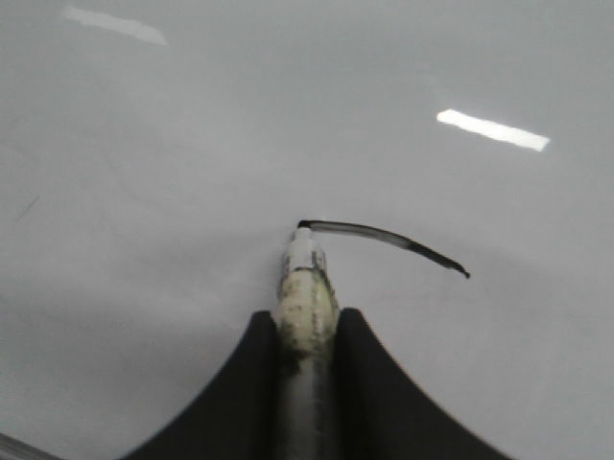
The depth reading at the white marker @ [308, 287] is 13.0 centimeters.
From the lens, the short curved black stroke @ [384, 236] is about 17.7 centimeters away.
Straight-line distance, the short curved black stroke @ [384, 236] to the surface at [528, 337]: 6.5 centimeters.
